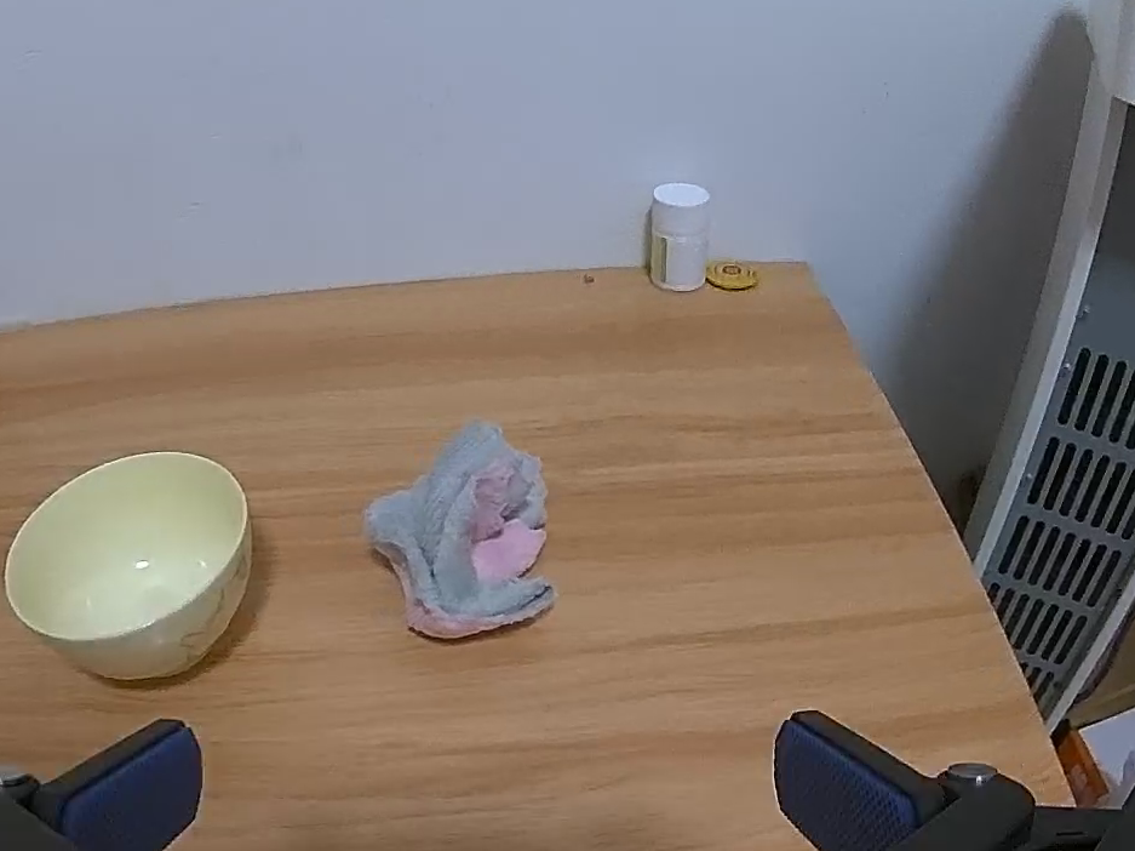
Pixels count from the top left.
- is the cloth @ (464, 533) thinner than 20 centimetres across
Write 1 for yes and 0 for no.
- 1
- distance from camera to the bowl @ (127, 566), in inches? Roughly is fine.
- Approx. 17 inches
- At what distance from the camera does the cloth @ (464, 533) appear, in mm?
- Approx. 393 millimetres
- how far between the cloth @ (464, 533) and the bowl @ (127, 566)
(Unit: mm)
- Approx. 169 millimetres
